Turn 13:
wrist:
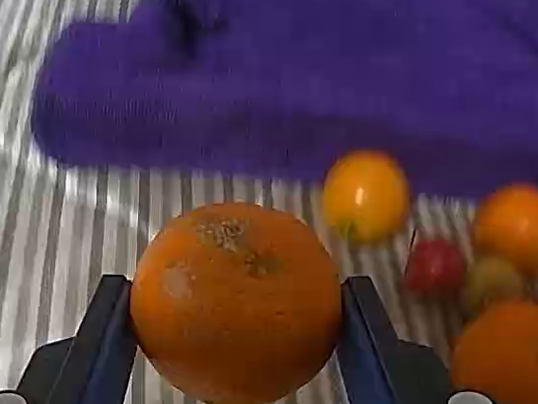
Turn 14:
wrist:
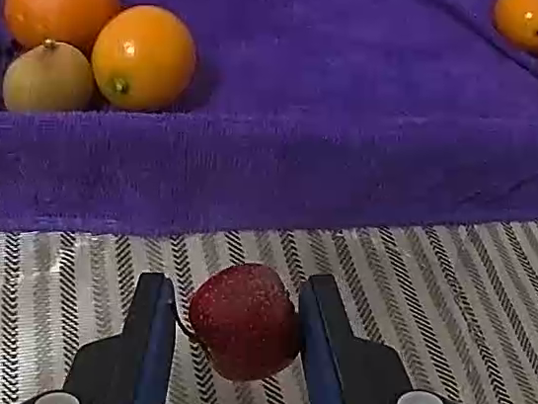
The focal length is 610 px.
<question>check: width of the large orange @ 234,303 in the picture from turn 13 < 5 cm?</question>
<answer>yes</answer>
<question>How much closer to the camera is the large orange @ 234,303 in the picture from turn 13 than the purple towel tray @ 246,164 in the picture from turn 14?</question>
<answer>5.8 cm</answer>
